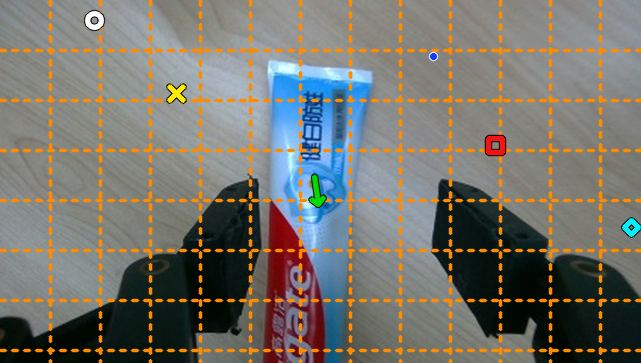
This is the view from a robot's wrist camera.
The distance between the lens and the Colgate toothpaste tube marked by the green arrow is 15.5 cm.
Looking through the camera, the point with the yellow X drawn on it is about 18.3 cm away.
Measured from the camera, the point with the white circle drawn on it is 18.4 cm away.
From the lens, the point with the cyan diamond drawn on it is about 19.3 cm away.
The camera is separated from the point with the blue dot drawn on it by 19.5 cm.
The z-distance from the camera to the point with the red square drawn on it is 19.2 cm.
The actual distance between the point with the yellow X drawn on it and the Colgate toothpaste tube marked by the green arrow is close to 10.4 cm.
